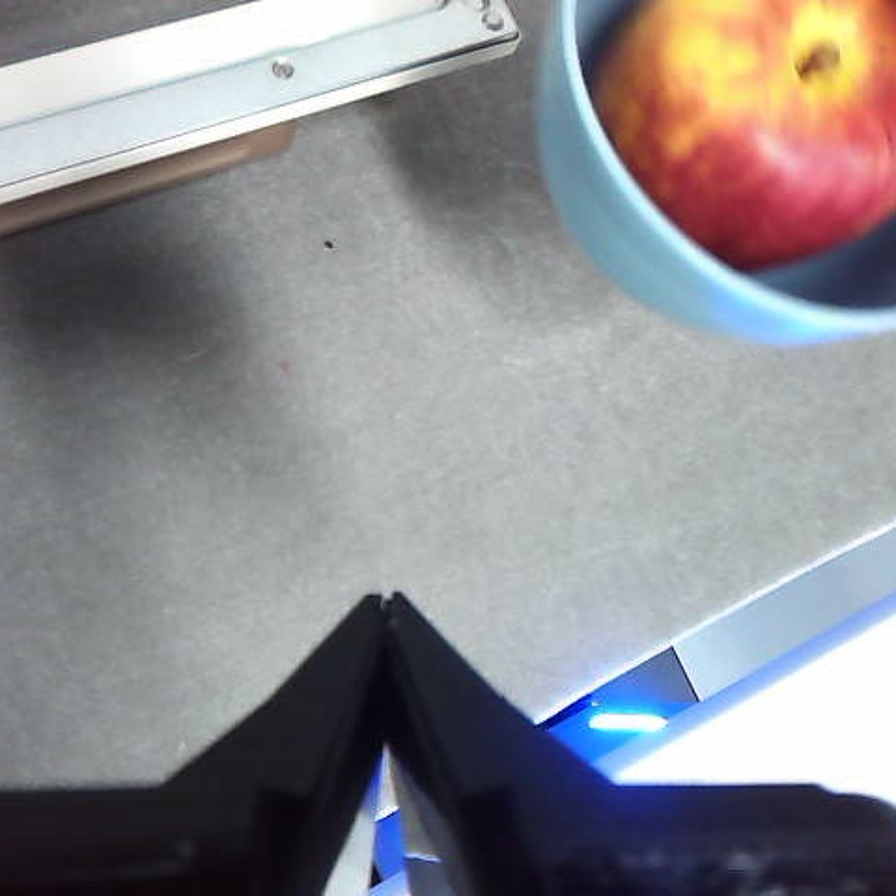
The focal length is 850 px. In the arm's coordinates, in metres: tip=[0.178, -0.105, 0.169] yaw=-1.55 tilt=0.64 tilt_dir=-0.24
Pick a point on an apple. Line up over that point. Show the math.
Apple: at (771, 122)
Going straight down, the gripper lands at: (294, 666)
Error right in the image ≈ 0.113 m
Error up in the image ≈ 0.137 m
Image right, in the arm's axes = (cos(yaw), sin(yaw)) = (cos(-1.55), sin(-1.55)) = (0.021, -1.000)
Image up, in the arm's axes = (-sin(yaw), cos(yaw)) = (1.000, 0.021)
Move = error right × image right + error up × image up = 0.113 × (0.021, -1.000) + 0.137 × (1.000, 0.021) = (0.139, -0.110) m
Target = tip + move = (0.178, -0.105) + (0.139, -0.110) = (0.317, -0.215) m
Length of the move = √(0.139² + (-0.110)²) = 0.177 m
Lined up before the move (within 0.02 m)? 0.177 ≥ 0.02, so no
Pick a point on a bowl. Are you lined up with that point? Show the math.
Bowl: at (669, 271)
Going straight down, the gripper lands at: (294, 666)
Error right in the image ≈ 0.091 m
Error up in the image ≈ 0.101 m
Image right, in the arm's axes = (cos(yaw), sin(yaw)) = (cos(-1.55), sin(-1.55)) = (0.021, -1.000)
Image up, in the arm's axes = (-sin(yaw), cos(yaw)) = (1.000, 0.021)
Move = error right × image right + error up × image up = 0.091 × (0.021, -1.000) + 0.101 × (1.000, 0.021) = (0.103, -0.089) m
Target = tip + move = (0.178, -0.105) + (0.103, -0.089) = (0.281, -0.194) m
Length of the move = √(0.103² + (-0.089)²) = 0.136 m
Lined up (within 0.02 m)? 0.136 ≥ 0.02, so no
